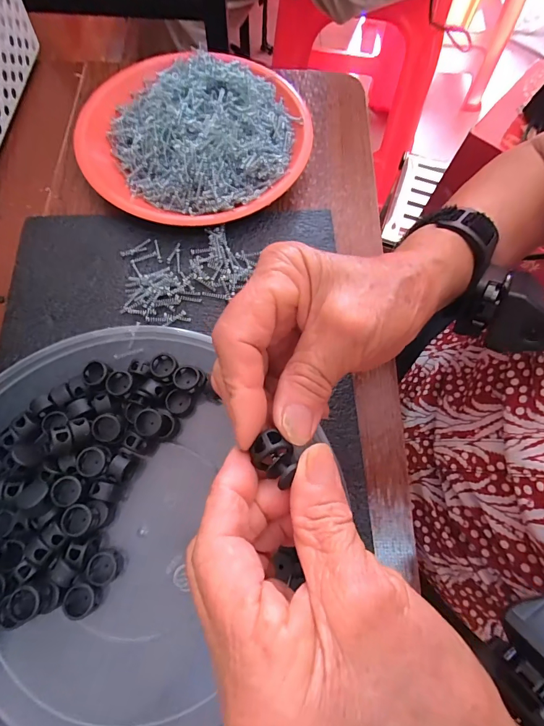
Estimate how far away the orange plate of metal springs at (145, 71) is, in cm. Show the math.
Endpoints: (73, 139), (313, 139)
Actual size ≈ 20.3 cm
Size in pixels = 313 - 73 = 240 px
Focal length ≈ 360 px
Distance from the camera = focal length × actual size / size in pixels = 360 × 20.3 / 240 = 30.4 cm
